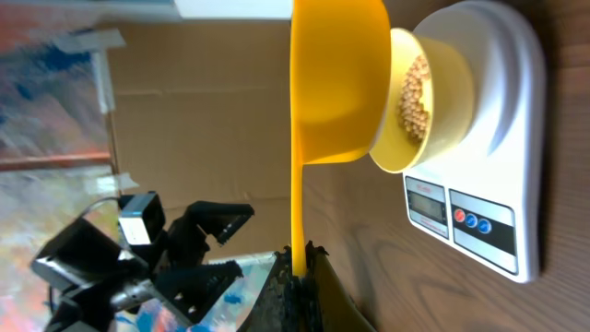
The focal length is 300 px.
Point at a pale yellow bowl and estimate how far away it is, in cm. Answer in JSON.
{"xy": [447, 98], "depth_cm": 20.4}
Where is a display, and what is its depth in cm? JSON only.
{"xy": [425, 206], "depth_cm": 32.2}
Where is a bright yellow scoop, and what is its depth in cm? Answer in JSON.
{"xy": [341, 41], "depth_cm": 9.6}
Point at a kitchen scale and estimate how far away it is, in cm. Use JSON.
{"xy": [472, 189], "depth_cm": 25.0}
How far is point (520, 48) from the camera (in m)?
0.20
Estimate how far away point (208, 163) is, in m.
1.01
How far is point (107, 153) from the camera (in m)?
0.95
